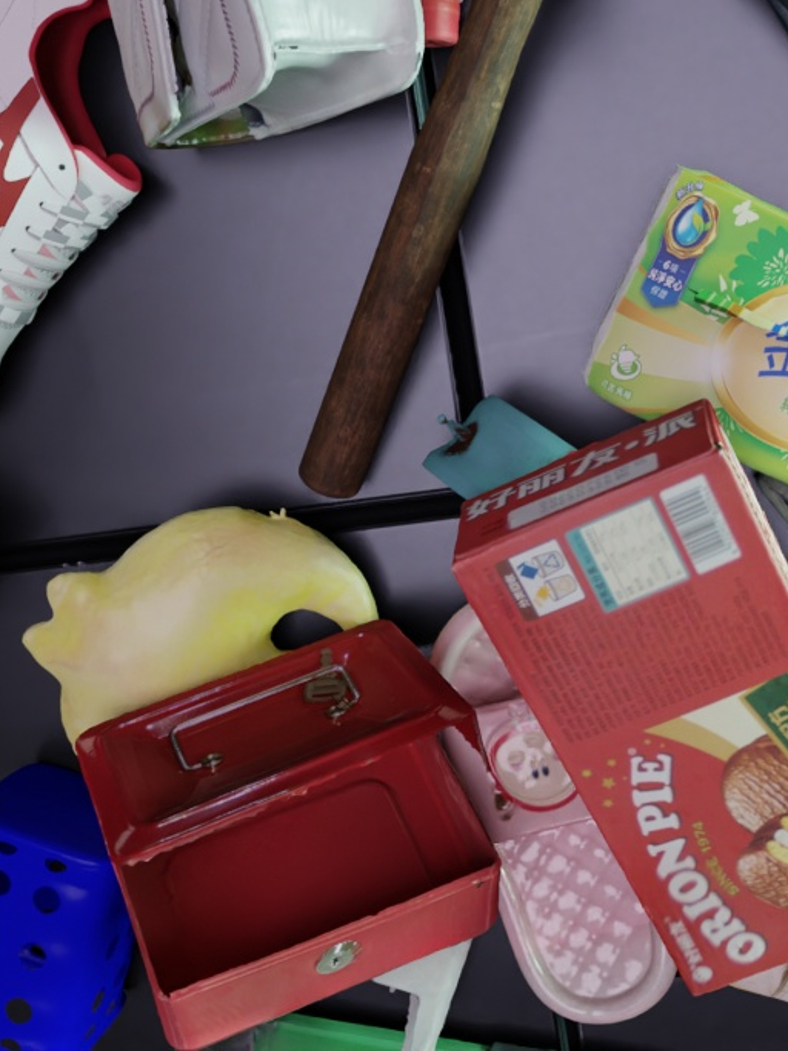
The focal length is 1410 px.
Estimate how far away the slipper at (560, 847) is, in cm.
67.4
